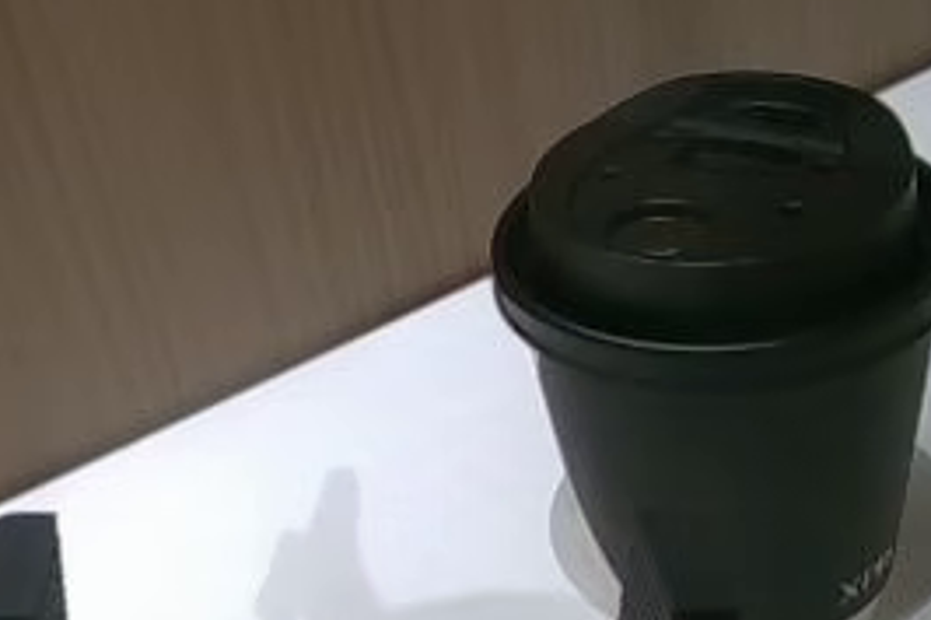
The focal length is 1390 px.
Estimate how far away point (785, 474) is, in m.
0.262
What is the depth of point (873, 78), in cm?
51.6
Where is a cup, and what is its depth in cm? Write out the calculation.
Pixel: (729, 264)
Opposite edges: (496, 285), (923, 394)
Size in pixels = √((923 − 496)² + (394 − 285)²) = 441 px
True size ≈ 8.4 cm
Depth = focal length × true size / size in pixels = 1390 × 8.4 / 441 = 26.5 cm
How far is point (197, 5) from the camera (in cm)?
38.1
